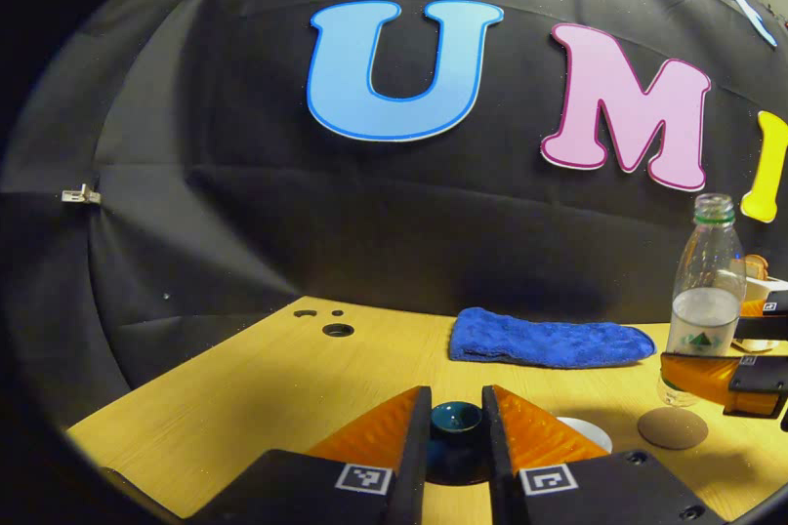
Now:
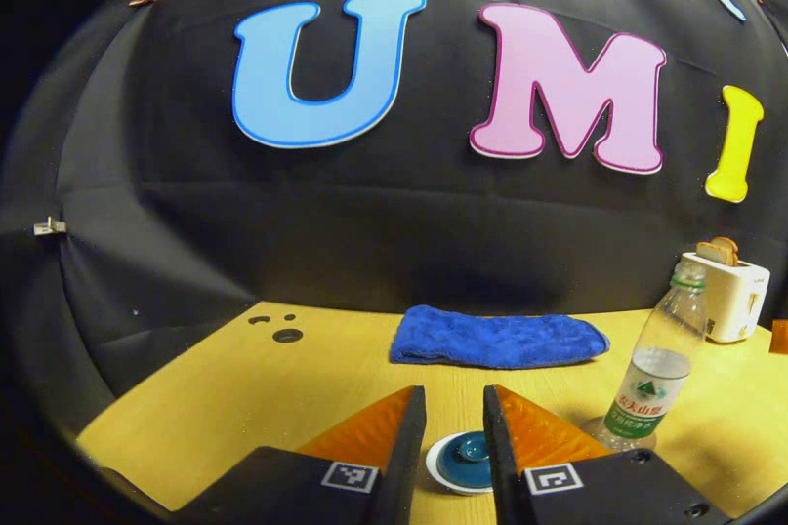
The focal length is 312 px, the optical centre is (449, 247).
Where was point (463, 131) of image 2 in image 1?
[534, 140]
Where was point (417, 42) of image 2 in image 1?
[494, 51]
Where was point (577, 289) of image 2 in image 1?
[623, 299]
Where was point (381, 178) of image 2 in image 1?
[453, 178]
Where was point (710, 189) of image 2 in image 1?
[744, 209]
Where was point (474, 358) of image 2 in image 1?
[533, 357]
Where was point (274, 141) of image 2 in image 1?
[351, 133]
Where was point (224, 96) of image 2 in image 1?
[297, 84]
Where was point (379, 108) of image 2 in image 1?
[459, 111]
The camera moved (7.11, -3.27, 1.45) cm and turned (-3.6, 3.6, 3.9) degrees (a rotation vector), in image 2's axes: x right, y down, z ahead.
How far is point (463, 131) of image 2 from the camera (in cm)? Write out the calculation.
In image 1: (534, 140)
Lens distortion: too large to triangulate
Depth ≈ 43.6 cm
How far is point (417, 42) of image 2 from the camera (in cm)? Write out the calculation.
In image 1: (494, 51)
Lens distortion: too large to triangulate
Depth ≈ 37.5 cm
